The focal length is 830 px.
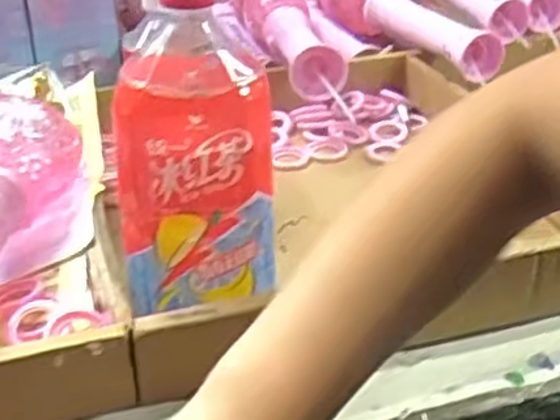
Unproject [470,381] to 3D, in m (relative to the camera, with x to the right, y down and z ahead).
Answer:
(0.112, 0.101, 0.491)

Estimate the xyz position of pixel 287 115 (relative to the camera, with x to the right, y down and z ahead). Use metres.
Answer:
(0.007, -0.090, 0.797)

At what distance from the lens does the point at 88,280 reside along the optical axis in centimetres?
52.7

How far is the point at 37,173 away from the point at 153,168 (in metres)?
0.119

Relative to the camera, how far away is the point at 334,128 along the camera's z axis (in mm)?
785

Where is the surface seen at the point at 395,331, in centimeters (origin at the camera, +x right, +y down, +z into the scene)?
(5.2, 5.5, 37.4)

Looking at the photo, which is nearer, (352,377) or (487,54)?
(352,377)

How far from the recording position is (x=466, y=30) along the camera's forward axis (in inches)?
31.36

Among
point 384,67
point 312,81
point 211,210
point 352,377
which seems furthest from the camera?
point 384,67

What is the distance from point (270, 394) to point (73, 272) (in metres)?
0.227

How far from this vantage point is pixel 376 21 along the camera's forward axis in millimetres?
917

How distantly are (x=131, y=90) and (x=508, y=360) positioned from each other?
0.278 meters

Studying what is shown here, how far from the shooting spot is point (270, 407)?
34.2 centimetres

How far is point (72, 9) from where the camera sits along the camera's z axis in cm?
83.8

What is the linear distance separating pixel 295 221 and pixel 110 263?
0.621ft

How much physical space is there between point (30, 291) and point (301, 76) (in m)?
0.318

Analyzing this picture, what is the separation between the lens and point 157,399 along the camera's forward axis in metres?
0.473

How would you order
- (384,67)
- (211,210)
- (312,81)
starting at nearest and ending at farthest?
1. (211,210)
2. (312,81)
3. (384,67)

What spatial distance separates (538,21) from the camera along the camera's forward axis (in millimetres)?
907

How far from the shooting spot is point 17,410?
1.445ft

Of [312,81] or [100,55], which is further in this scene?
[100,55]

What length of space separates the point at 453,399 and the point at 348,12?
566 mm

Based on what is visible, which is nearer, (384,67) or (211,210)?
(211,210)
